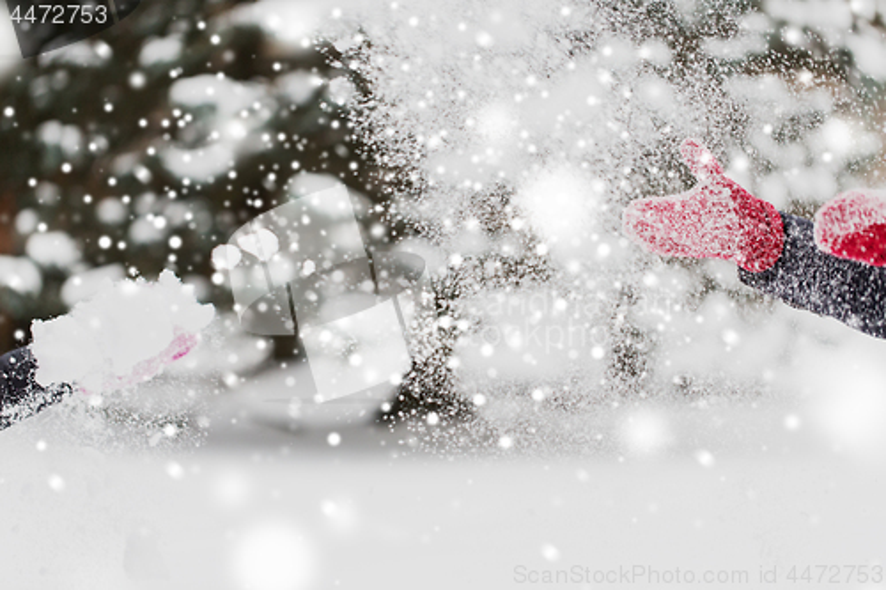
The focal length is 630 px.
<question>Grasp planning: width of the pink mitten near (707,218) (cm)? Leave out the unit.</question>
<answer>12.8</answer>
<question>At what distance from the camera does the pink mitten near (707,218) appear (cm)? Leave out the unit.</question>
<answer>83.5</answer>
